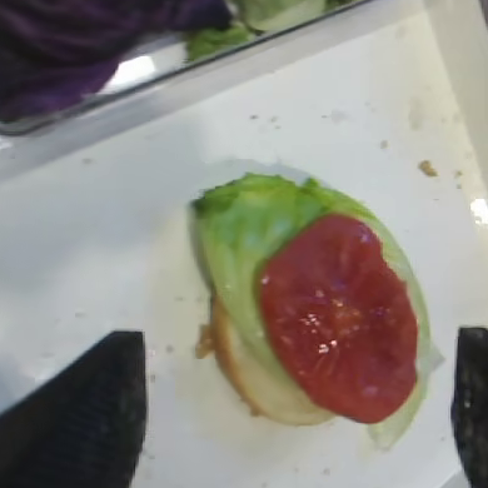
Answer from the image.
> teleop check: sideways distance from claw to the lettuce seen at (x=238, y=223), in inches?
Left: 0.8 inches.
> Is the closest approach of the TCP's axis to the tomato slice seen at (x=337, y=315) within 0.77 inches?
Nope.
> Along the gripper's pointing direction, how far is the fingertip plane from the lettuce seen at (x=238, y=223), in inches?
4.0 inches.
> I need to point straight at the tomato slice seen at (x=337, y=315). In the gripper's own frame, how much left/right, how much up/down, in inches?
Right: 0.6 inches and down: 1.6 inches.
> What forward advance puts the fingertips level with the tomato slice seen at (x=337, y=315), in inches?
3.7 inches.
